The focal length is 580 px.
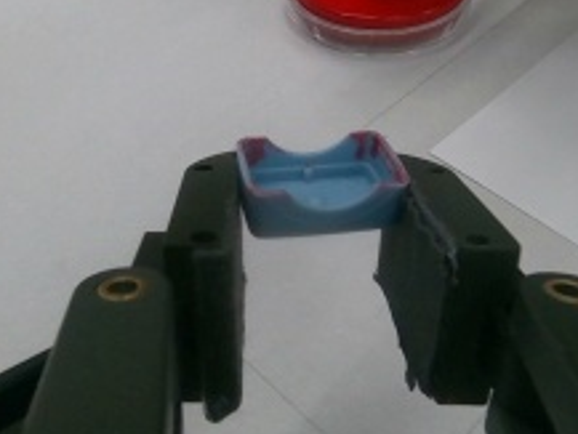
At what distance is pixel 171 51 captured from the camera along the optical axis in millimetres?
250

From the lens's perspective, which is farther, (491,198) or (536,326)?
(491,198)

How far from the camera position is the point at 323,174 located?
0.09 m

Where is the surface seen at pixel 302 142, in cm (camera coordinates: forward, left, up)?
(21.2, -0.5, 2.7)

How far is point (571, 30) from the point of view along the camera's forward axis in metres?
0.25

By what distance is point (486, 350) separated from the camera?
8.2 centimetres

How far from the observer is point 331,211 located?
0.08 meters

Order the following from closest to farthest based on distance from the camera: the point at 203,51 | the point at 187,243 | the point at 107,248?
the point at 187,243, the point at 107,248, the point at 203,51

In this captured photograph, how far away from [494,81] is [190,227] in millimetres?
183

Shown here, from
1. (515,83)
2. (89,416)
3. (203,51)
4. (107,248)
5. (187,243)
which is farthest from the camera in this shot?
(203,51)

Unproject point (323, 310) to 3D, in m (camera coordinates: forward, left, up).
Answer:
(0.168, -0.010, -0.027)

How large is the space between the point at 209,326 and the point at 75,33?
0.734 feet

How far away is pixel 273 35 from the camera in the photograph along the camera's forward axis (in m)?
0.25

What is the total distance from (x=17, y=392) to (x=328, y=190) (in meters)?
0.05

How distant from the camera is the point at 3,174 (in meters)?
0.21

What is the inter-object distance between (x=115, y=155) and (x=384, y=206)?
0.482ft

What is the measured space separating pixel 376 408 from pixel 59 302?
0.324ft

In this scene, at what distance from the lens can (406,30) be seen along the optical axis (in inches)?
9.23

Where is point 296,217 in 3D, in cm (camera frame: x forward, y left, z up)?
(8.3, -0.1, 0.0)

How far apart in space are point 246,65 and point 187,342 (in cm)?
18.1

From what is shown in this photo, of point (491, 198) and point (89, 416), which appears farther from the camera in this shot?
point (491, 198)

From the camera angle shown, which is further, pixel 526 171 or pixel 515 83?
pixel 515 83

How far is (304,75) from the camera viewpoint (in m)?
0.24
